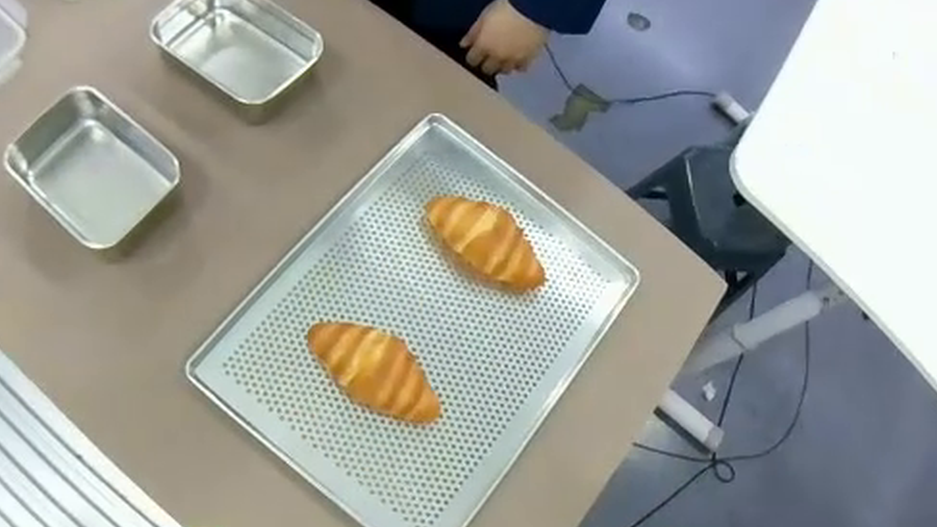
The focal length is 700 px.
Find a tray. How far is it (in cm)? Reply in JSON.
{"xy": [501, 352], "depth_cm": 71.9}
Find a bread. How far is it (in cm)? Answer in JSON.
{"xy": [368, 362], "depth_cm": 64.2}
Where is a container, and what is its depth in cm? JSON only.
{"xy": [99, 174], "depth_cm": 68.6}
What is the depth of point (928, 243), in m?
0.913
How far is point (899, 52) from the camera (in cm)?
103.8
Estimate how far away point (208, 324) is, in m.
0.672
